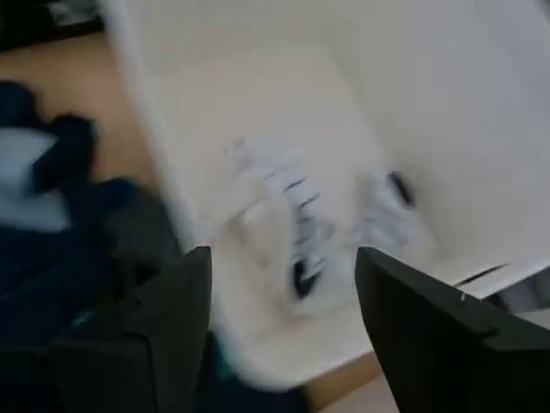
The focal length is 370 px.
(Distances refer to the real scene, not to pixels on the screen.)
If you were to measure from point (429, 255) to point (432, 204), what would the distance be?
0.188ft

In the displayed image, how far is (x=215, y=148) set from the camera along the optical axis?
429mm

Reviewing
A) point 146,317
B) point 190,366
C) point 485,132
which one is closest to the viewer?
point 146,317

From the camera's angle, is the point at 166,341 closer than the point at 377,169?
Yes

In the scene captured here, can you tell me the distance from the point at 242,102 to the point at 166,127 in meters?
0.098

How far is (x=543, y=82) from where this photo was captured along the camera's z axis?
0.995 ft

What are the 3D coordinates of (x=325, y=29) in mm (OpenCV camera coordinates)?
(66, -234, 496)

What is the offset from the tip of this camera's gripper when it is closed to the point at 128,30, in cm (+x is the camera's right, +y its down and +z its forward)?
(-9.5, -12.8, 11.6)

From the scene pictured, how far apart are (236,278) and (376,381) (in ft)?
0.574

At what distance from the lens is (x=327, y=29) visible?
0.495m

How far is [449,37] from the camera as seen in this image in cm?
36.0

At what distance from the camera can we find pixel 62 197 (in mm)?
331

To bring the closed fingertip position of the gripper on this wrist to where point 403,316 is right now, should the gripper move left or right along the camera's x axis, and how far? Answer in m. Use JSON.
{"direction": "right", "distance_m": 0.024}

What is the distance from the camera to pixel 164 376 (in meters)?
0.067

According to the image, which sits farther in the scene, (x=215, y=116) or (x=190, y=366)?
(x=215, y=116)

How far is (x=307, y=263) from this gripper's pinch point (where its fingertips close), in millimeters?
249

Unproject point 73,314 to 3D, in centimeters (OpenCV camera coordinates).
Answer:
(-17.3, 9.3, 30.9)

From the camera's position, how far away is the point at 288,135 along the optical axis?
45.3 centimetres

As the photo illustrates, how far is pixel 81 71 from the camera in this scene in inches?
17.16

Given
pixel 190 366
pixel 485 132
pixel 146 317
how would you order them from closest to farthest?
1. pixel 146 317
2. pixel 190 366
3. pixel 485 132

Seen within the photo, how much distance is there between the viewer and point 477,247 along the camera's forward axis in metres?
0.398

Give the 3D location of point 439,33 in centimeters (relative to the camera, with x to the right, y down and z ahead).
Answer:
(15.8, -16.7, 36.9)

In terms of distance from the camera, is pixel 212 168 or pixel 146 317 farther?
pixel 212 168

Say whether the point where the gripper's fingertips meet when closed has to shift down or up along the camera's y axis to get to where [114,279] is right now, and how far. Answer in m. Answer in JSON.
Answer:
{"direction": "down", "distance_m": 0.048}

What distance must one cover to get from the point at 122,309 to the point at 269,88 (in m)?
0.438

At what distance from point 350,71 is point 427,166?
0.164 m

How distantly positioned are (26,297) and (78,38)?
0.331 meters
